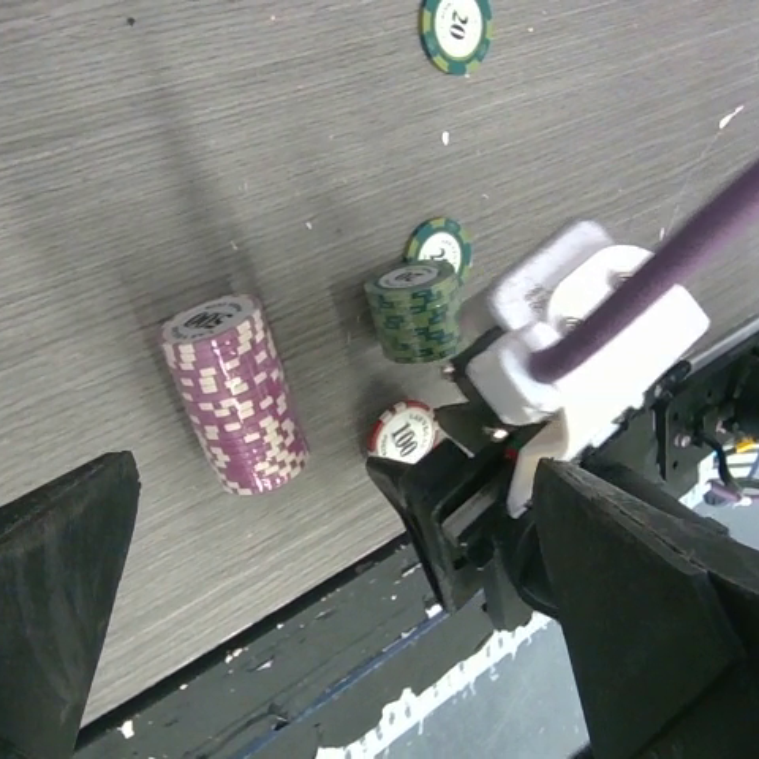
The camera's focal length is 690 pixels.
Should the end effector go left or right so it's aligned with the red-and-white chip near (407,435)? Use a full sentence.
The red-and-white chip near (407,435) lies to the gripper's right.

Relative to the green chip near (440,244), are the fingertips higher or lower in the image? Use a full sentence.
The fingertips are lower in the image.

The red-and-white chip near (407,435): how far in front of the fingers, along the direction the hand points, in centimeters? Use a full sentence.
In the pointing direction, the distance still to close between the jaws and the red-and-white chip near (407,435) is 11.8 cm.

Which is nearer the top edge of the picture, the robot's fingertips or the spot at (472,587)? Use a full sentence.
The robot's fingertips are closer to the top edge than the spot at (472,587).

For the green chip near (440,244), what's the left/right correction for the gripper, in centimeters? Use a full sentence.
The side-to-side move that centers the gripper on the green chip near (440,244) is 4.9 cm to the right.

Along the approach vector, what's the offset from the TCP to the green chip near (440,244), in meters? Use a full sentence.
The axial distance from the jaws to the green chip near (440,244) is 0.176 m.

